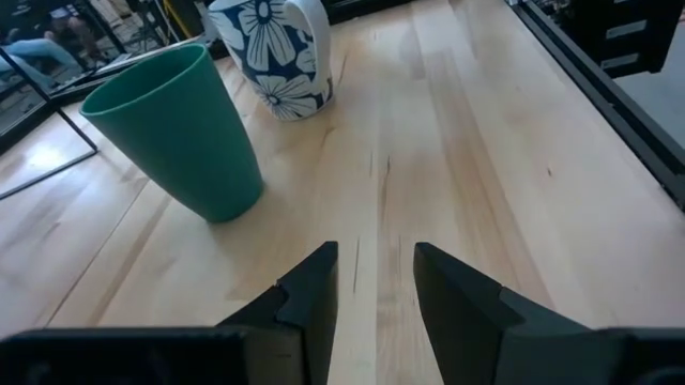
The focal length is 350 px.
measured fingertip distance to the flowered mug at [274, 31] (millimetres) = 217
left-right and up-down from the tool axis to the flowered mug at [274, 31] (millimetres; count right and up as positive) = [-64, 83]
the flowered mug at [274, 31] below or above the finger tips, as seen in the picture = above
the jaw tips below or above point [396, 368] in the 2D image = above
